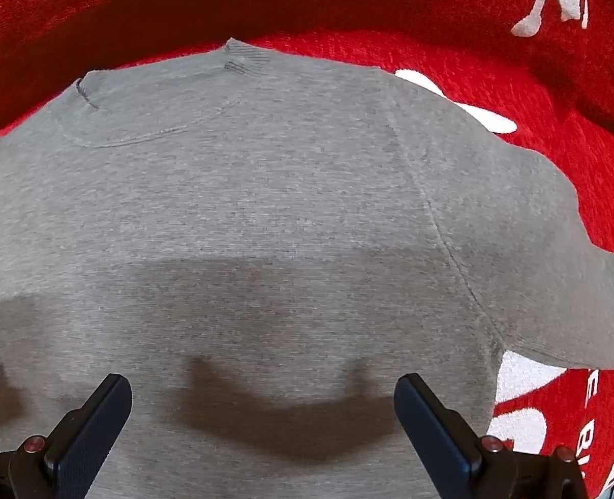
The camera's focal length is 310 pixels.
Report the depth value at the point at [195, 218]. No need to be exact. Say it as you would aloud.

Sixteen centimetres.

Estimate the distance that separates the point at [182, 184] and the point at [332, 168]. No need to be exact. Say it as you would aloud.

Nine centimetres.

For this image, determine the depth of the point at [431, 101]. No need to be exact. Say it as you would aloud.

Twenty centimetres.

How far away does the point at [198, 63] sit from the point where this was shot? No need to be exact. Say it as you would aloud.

Twenty centimetres.

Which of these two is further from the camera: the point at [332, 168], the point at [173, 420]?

The point at [332, 168].

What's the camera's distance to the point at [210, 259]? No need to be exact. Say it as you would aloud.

Sixteen centimetres.

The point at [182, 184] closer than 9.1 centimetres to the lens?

No.

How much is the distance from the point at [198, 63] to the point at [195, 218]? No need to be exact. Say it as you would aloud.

Thirteen centimetres.

